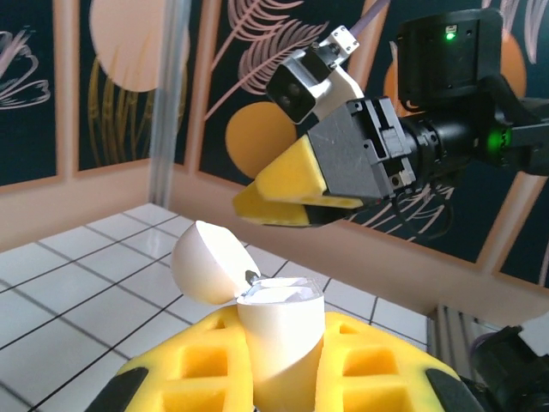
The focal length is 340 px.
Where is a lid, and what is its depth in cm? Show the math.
Pixel: (212, 265)
Edge pixels: (183, 234), (236, 296)
Size in pixels = √((236 − 183)² + (296 − 234)²) = 82 px
Actual size ≈ 1.9 cm
Depth = focal length × actual size ÷ size in pixels = 340 × 1.9 ÷ 82 = 7.9 cm
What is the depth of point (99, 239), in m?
0.673
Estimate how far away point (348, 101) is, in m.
0.200
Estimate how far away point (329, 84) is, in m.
0.252
